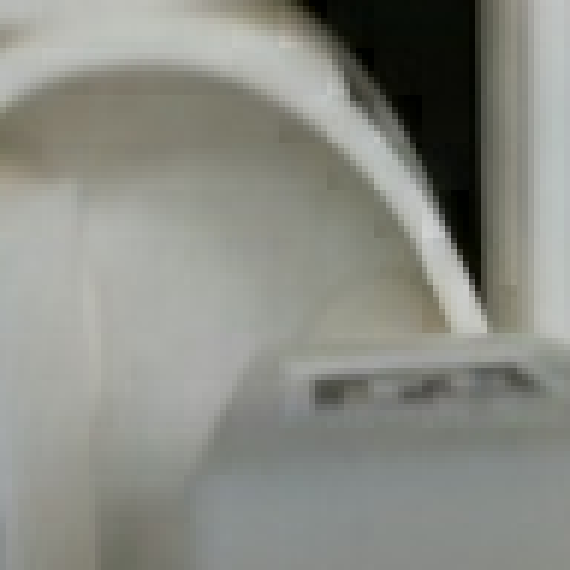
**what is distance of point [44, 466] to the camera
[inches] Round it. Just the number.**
5

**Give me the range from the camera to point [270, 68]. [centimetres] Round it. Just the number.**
11

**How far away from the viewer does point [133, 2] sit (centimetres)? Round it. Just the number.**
11

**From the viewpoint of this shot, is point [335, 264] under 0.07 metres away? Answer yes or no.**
No.

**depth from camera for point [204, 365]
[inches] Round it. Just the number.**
5

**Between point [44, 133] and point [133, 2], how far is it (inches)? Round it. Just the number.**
1

